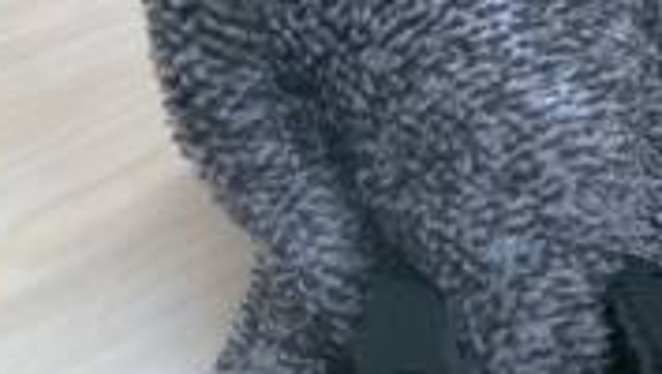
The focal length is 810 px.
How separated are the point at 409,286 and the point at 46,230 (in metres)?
0.10

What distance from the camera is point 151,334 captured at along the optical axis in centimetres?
15.4

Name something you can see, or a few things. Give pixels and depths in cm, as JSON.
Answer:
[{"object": "bunched grey terry cloth", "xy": [473, 102], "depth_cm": 8.5}]

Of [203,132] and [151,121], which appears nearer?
[203,132]

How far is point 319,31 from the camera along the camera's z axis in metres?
0.09

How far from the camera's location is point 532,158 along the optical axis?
8.4 centimetres

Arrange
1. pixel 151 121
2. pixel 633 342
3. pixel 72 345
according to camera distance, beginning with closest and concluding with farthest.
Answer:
pixel 633 342, pixel 72 345, pixel 151 121

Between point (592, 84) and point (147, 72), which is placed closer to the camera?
point (592, 84)

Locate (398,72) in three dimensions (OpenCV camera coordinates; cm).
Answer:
(0.7, -1.2, 8.7)

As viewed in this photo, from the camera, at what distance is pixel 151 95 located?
17.6 cm

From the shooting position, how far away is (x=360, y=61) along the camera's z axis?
8.9cm

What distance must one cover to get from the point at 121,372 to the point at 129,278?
18 millimetres

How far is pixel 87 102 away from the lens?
17.4 centimetres

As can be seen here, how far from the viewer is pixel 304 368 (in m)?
0.09

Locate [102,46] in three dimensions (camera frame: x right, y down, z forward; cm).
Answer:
(-4.6, -2.9, 18.0)

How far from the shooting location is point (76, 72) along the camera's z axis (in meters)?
0.18

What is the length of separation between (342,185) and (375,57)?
0.01 m
